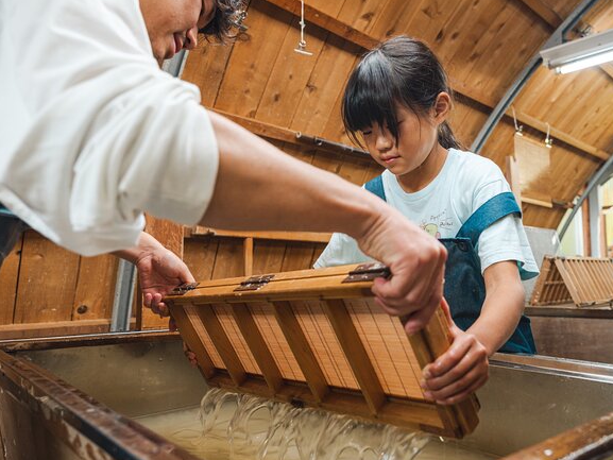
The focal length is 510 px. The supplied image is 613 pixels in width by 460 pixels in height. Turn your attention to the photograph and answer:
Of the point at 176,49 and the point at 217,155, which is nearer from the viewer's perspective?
the point at 217,155

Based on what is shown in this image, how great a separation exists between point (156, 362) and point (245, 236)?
2187 millimetres

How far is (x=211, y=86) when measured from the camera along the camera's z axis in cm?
380

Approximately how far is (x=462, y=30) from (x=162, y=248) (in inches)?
167

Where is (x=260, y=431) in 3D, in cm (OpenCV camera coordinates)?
(-16, 69, 172)

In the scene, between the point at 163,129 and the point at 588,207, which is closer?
the point at 163,129

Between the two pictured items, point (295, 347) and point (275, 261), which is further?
point (275, 261)

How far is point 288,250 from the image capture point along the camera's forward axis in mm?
4771

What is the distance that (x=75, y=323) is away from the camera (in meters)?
3.66

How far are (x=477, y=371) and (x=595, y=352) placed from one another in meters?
4.02

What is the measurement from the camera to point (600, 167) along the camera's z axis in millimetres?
8299

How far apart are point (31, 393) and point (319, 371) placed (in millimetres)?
697

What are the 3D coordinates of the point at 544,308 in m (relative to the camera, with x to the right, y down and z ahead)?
(2.19, 0.73, 4.69)

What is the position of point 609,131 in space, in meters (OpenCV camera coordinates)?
(4.69, -1.53, 7.91)

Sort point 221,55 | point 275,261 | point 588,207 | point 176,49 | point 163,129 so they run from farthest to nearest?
point 588,207 → point 275,261 → point 221,55 → point 176,49 → point 163,129

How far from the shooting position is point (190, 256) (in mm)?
4155

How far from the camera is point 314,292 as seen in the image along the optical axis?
3.56 ft

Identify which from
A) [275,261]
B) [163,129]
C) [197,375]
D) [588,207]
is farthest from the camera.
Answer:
[588,207]

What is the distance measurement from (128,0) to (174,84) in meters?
0.20

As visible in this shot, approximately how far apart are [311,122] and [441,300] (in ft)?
12.3

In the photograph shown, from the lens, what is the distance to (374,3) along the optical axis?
4.28 m

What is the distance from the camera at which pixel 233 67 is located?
151 inches

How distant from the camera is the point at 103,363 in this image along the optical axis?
2.12 meters
